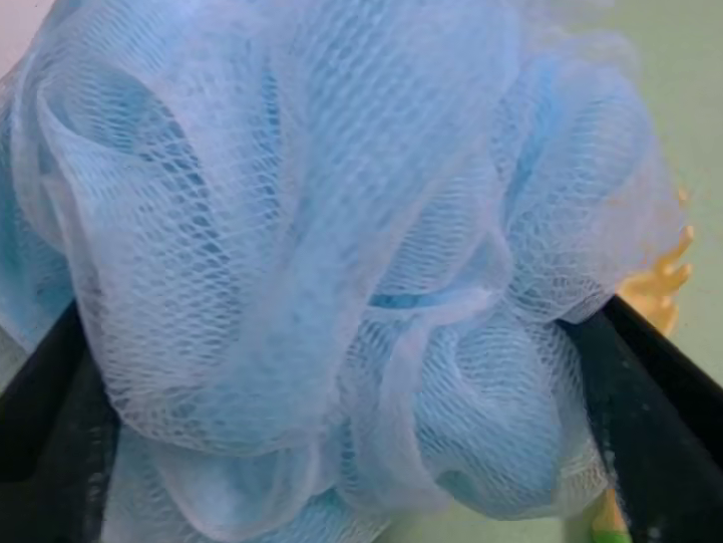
Estimate the distance between the camera and point (608, 422).
Answer:
9.8 centimeters
Between point (586, 399) and point (160, 404), which is nearer the lens?
Answer:
point (160, 404)
How far into the scene is point (420, 474), counting from the camera?
Answer:
9.0 centimeters
In this picture, how far from the camera is point (674, 497)?
Answer:
8.3 centimeters
What's the depth of point (150, 152) in this frame?
Answer:
8.0 centimeters
